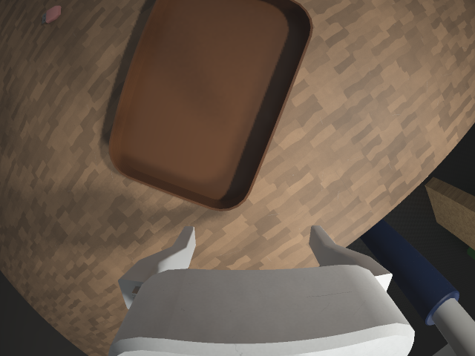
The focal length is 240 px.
To get my fingers lined up with the plug at (51, 15), which way and how far do I move sideways? Report lengths in millimeters. Answer: Left 237mm
What's the left-right and up-down distance between where the gripper is pointing and the tray at (208, 96)? Report lengths in millimeters. Answer: Left 38mm, up 100mm
Pixel (297, 82): left or right of the hand? Answer: Right
I'm teleoperating. How do I nudge the gripper in its own frame to get to pixel (9, 53)? Report lengths in millimeters. Answer: Left 340mm, up 206mm, forward 83mm
Relative to my fingertips, how far to the side is pixel (85, 332)? Report lengths in millimeters. Answer: Left 315mm
How far ahead, along the approach direction, is the plug at (51, 15) from the gripper fingers? Report lengths in millimeters. Answer: About 73mm
